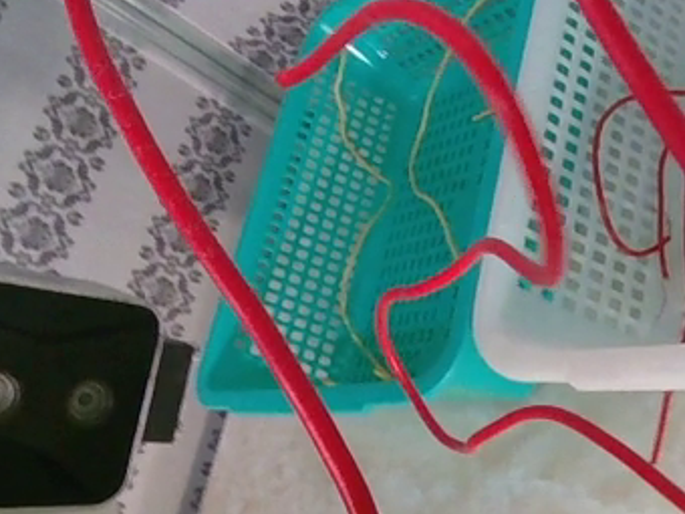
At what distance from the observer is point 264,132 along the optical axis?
90.2 centimetres

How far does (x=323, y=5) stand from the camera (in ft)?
2.47

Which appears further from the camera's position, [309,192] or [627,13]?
[309,192]

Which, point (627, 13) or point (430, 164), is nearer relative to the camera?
point (627, 13)

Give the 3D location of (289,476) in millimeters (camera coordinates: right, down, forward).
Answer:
(-42, 172, 615)

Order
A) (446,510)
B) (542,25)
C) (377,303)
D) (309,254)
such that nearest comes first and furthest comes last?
(542,25) → (446,510) → (377,303) → (309,254)

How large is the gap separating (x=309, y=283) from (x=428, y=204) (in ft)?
0.36

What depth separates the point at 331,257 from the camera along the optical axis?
24.85 inches

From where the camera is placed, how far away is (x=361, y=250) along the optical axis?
0.64 meters

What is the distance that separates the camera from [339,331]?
2.026 feet

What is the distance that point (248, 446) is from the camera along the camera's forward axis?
678mm

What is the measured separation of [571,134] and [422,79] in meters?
0.28

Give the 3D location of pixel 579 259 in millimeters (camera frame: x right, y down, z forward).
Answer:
(119, 1, 395)

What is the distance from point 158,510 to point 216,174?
1.145ft

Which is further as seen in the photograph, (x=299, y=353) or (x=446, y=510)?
(x=299, y=353)

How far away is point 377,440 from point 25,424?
0.43 m

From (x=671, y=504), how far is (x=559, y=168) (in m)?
0.17

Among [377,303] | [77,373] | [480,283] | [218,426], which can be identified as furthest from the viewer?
[218,426]

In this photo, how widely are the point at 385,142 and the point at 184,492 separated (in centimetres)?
39.0

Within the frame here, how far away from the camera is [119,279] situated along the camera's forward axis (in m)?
0.77

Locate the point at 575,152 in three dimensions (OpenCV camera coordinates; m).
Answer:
(0.122, -0.054, 0.413)

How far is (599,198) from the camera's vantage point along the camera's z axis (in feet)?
1.28

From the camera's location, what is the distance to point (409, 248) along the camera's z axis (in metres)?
0.61
